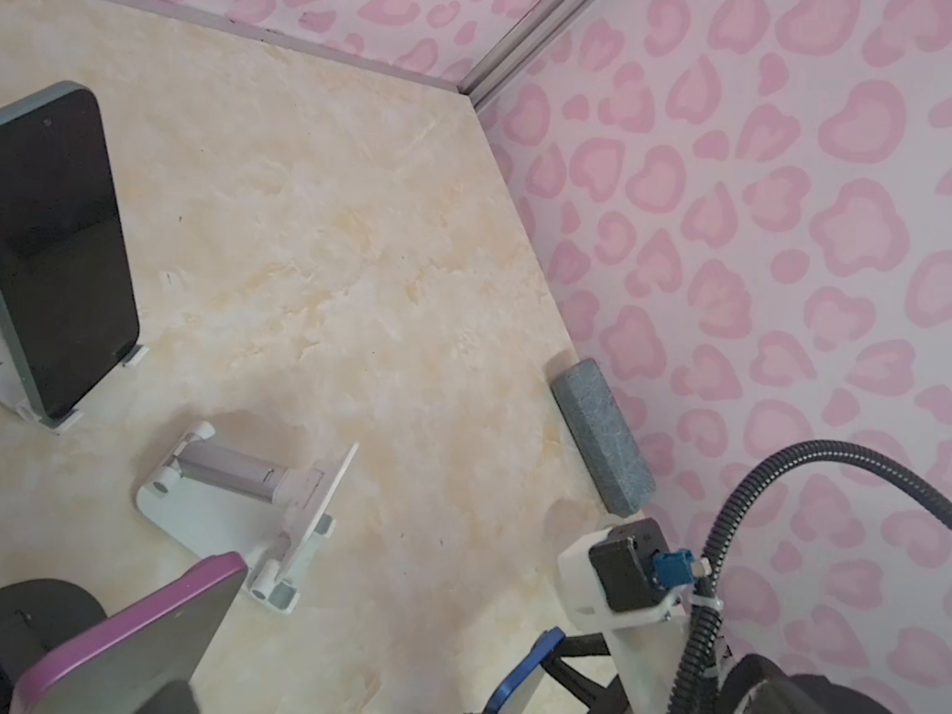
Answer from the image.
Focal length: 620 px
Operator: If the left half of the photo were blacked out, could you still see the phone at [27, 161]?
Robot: No
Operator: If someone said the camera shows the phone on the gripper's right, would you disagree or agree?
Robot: Disagree
